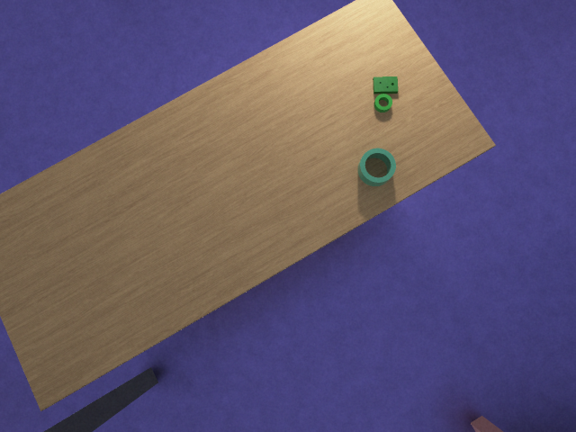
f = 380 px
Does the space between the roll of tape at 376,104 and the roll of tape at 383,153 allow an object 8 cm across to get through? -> Yes.
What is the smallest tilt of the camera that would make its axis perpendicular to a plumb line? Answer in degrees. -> 80 deg.
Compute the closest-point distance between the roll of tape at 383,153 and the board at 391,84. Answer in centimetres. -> 20 cm.
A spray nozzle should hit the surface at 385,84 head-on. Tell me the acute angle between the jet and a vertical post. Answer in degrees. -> 0 deg.
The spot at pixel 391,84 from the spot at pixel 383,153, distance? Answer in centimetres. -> 25 cm.
